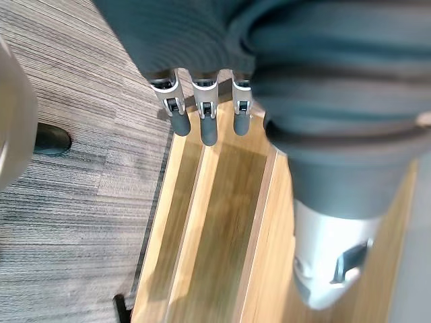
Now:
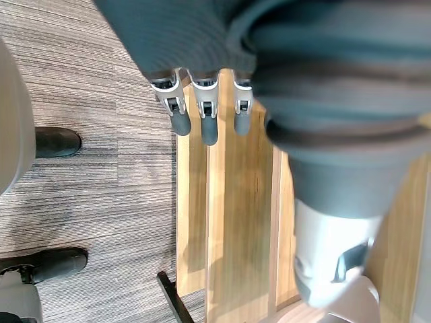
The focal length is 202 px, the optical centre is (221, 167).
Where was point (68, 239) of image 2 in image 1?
[29, 241]
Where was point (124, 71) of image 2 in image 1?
[132, 85]
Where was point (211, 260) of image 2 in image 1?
[174, 296]
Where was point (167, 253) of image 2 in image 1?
[130, 275]
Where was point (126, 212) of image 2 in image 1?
[97, 224]
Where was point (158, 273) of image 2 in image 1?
[116, 296]
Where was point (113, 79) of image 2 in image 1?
[119, 89]
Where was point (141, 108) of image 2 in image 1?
[140, 122]
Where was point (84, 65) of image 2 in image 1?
[94, 71]
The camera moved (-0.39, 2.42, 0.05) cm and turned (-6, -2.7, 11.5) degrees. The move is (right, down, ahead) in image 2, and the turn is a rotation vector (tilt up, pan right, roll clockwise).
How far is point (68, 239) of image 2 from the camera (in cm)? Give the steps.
In image 1: (29, 241)
Lens distortion: small
Without the rotation = (29, 241) rotated by (6, 2.7, -11.5) degrees = (68, 248)
Parallax in y = 248 - 239 = 9 px, too small to triangulate
Depth by eye ≈ 49.2 cm
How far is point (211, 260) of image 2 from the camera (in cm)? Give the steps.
In image 1: (174, 296)
Lens distortion: small
Without the rotation = (174, 296) rotated by (6, 2.7, -11.5) degrees = (209, 273)
Parallax in y = 273 - 260 = 13 px
Pixels from centre = 273 - 167 = 106 px
Depth = (focal length · move down - pixels from centre · move ahead) / parallax = (202 · 2.42 - 106 · 0.05) / 13 = (488.84 - 5.3) / 13 = 483.54 / 13 = 37.2 cm
